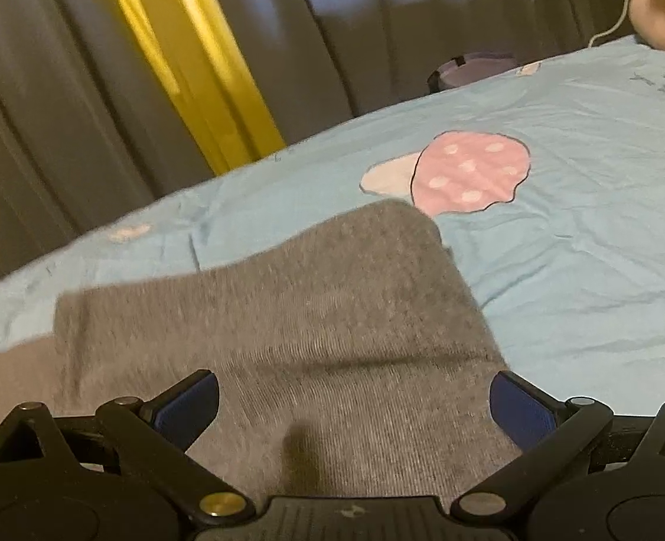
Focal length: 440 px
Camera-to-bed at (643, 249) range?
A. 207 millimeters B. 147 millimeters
A. 207 millimeters
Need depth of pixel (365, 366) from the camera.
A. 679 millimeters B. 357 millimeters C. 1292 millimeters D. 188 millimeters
D. 188 millimeters
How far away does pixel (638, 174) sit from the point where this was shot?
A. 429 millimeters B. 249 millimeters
B. 249 millimeters
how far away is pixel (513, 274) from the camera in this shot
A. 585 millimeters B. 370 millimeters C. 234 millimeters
C. 234 millimeters
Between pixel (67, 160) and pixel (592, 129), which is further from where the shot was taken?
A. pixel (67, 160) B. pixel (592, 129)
A. pixel (67, 160)
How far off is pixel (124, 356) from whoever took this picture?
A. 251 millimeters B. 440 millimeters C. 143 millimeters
A. 251 millimeters
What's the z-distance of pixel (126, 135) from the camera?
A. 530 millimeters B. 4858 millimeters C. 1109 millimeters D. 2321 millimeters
C. 1109 millimeters
